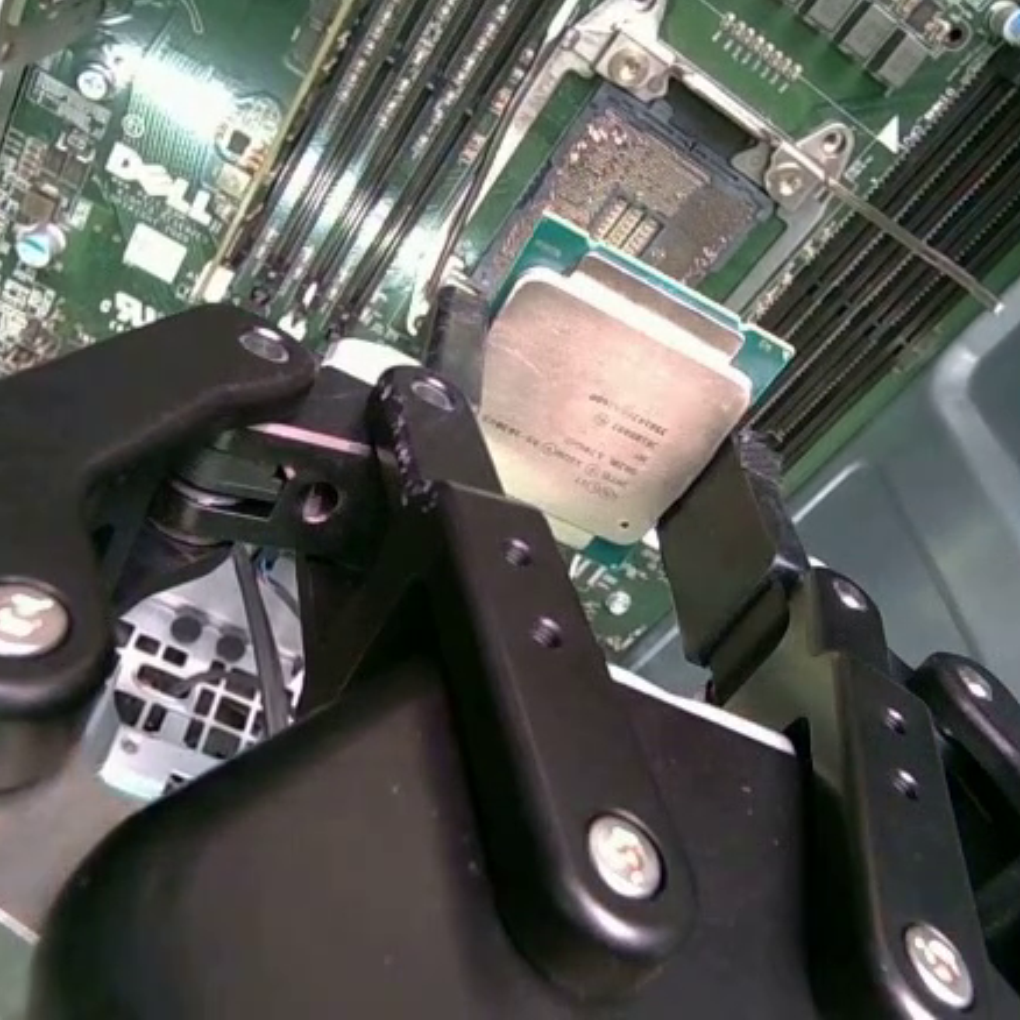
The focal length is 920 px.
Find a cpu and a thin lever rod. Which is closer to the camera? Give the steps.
Cpu: at (620, 422), depth ≈ 14.7 cm
Thin lever rod: at (911, 245), depth ≈ 22.5 cm
Depths: 14.7 < 22.5
Closer: cpu
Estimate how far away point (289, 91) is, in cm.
20.9
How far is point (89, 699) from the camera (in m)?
0.06
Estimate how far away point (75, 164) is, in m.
0.22
